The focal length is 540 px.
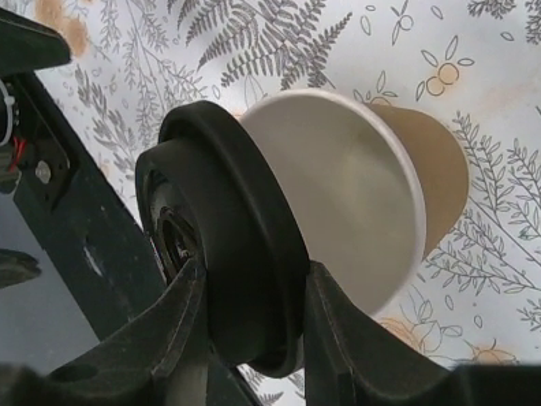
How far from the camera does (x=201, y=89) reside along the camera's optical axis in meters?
0.336

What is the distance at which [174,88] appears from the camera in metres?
0.350

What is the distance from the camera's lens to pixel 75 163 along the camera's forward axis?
43.9 cm

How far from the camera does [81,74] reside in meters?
0.410

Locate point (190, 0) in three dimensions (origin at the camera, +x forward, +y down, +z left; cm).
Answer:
(32.8, -12.4, 4.9)

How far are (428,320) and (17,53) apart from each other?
0.723ft

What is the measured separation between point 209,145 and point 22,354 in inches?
20.64

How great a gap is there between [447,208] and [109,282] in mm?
302

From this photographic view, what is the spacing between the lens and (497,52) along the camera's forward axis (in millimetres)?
228

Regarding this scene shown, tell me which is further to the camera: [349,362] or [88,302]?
[88,302]

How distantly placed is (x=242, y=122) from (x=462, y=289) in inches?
5.42

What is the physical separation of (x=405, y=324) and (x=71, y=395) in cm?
25.7

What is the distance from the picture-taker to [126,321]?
0.436 m

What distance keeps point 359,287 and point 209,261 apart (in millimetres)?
68

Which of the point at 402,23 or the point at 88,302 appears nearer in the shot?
the point at 402,23

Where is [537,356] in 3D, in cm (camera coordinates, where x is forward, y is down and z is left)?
(24.1, 6.9, -12.0)

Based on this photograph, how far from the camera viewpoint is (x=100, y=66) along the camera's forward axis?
1.290 ft

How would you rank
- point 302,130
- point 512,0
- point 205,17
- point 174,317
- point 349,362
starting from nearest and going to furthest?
point 349,362
point 174,317
point 302,130
point 512,0
point 205,17

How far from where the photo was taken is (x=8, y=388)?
34 millimetres

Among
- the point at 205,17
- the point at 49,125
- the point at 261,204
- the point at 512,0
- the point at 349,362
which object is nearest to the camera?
the point at 349,362

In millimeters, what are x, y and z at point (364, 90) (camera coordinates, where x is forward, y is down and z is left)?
(269, -56, -47)

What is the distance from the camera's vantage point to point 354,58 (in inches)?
10.57

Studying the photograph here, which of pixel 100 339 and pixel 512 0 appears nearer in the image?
pixel 512 0
